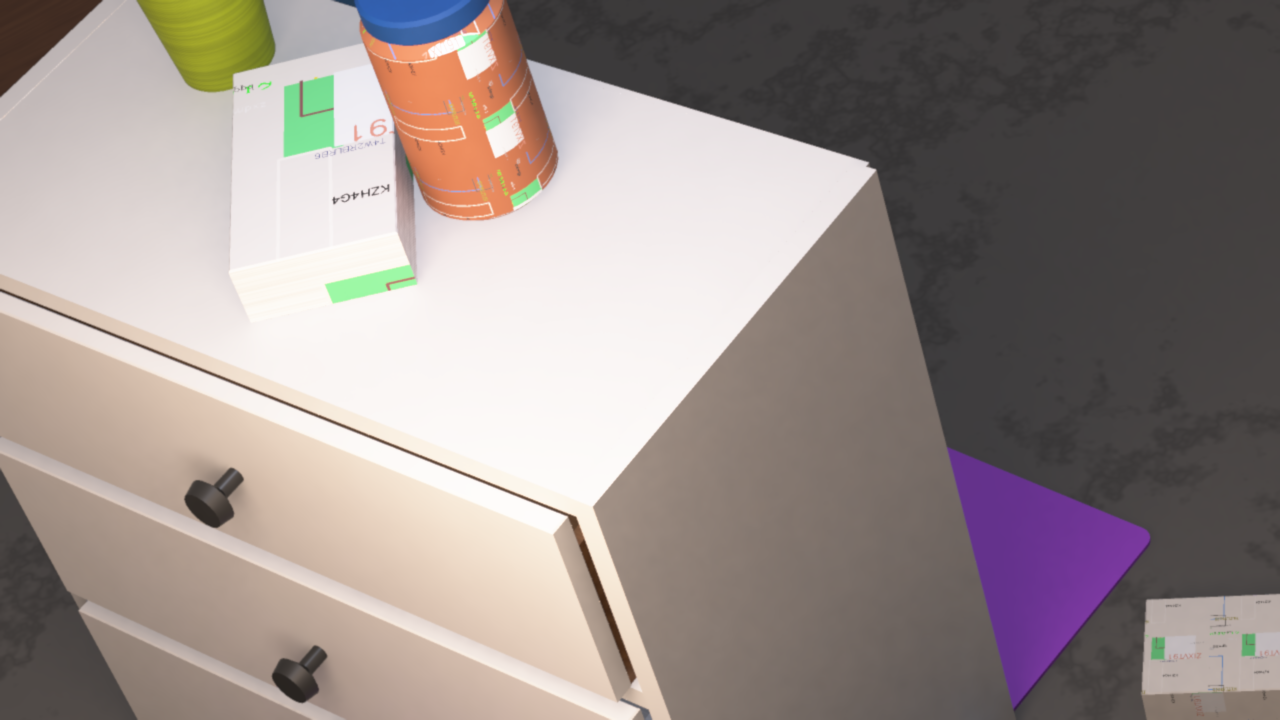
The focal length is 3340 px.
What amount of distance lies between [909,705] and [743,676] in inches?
7.25

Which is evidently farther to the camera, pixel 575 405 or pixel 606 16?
pixel 606 16

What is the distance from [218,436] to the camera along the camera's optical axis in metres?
1.716

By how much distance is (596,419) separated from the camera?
1.587 m

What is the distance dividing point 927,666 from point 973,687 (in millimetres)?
63

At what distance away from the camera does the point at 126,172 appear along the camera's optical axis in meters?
1.805

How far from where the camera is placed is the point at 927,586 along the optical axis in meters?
1.831

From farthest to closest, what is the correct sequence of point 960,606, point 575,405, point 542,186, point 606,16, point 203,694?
1. point 606,16
2. point 203,694
3. point 960,606
4. point 542,186
5. point 575,405

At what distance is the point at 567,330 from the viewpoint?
1635 millimetres

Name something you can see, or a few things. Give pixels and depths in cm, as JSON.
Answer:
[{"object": "box", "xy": [317, 187], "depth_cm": 169.8}]

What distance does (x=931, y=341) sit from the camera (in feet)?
7.265

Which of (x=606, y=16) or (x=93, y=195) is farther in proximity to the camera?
(x=606, y=16)

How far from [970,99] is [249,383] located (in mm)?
842

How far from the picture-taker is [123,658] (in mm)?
2033

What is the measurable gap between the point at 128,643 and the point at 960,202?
26.20 inches

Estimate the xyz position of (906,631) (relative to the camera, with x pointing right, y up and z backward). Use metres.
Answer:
(0.146, -0.148, -1.826)

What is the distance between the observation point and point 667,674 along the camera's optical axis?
164.1 cm

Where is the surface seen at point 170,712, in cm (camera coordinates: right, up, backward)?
(-28.8, -21.6, -205.0)
